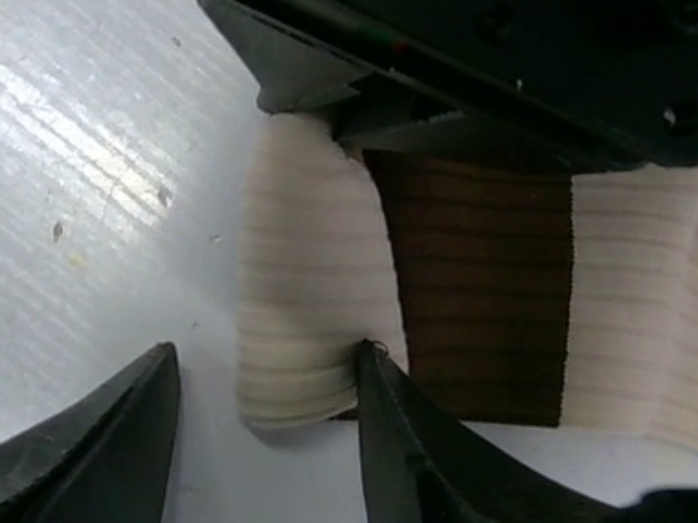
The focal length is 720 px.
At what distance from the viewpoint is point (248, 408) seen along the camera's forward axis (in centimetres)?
14.7

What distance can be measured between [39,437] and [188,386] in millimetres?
61

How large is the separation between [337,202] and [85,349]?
6.1 centimetres

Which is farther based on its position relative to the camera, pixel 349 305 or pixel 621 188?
pixel 621 188

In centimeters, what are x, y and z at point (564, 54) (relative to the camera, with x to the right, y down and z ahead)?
(2.0, -1.9, 7.0)

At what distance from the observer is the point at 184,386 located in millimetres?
152

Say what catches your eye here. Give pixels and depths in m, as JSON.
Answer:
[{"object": "cuff", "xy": [305, 290], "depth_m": 0.145}]

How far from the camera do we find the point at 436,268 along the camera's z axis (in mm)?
163

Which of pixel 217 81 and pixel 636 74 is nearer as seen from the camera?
pixel 636 74

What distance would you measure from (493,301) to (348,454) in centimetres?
4.7

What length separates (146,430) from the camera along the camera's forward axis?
0.12 meters

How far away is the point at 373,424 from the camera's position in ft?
0.38

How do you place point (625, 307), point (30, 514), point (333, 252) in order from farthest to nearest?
point (625, 307) > point (333, 252) > point (30, 514)

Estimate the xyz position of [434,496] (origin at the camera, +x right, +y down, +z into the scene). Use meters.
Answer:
(0.009, 0.025, 0.077)

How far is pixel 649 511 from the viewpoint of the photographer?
3.5 centimetres

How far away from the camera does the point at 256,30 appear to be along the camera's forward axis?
0.10 meters

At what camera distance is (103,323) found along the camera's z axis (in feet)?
0.49

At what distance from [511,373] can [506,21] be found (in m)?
0.11
